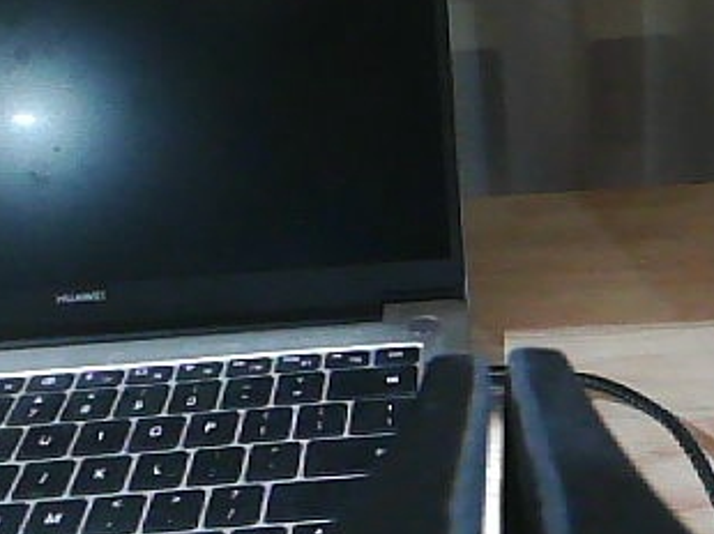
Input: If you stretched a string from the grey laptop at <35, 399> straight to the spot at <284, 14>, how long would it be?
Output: 17.8 cm
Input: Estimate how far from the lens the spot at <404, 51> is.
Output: 46.8 cm
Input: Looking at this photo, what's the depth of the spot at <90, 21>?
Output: 48.1 cm
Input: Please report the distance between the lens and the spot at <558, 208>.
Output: 54.6 cm
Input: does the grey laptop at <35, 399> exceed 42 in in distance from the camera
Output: no
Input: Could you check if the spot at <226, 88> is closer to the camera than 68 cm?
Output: yes
